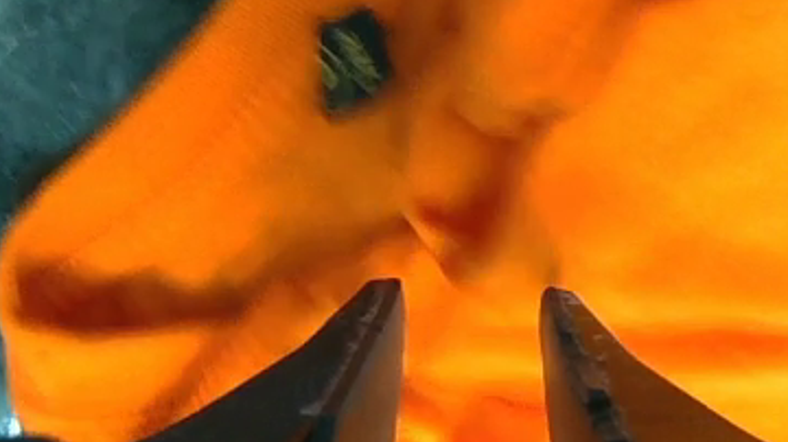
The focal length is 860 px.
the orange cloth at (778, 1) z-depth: 0.126 m.
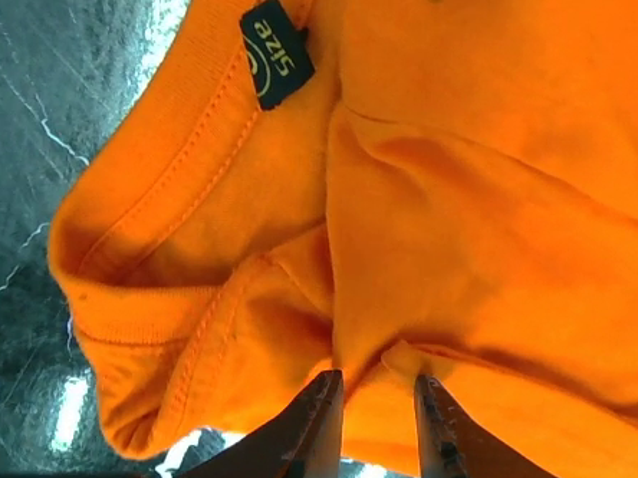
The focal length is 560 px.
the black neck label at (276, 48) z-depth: 0.106 m.
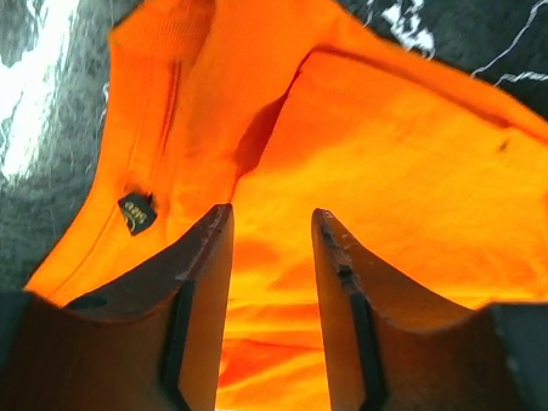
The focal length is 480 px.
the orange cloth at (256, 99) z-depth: 0.156 m.
